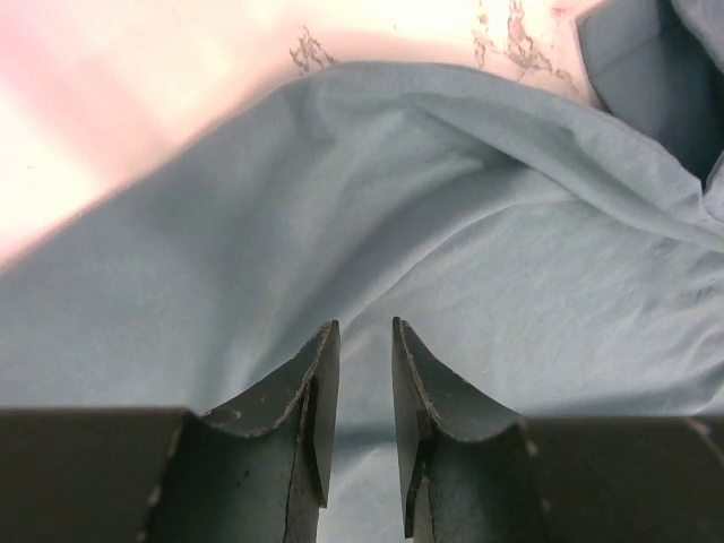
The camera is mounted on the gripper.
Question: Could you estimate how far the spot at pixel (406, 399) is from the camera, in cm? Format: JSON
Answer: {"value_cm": 8.3}

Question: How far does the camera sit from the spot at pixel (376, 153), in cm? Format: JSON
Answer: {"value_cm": 19.1}

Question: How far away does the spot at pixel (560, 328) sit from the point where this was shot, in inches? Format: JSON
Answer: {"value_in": 10.0}

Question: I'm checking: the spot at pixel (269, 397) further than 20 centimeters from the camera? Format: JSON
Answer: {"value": false}

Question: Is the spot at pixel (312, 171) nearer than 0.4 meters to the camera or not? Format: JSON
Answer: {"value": true}

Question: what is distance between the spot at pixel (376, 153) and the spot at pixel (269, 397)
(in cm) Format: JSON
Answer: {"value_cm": 13.2}

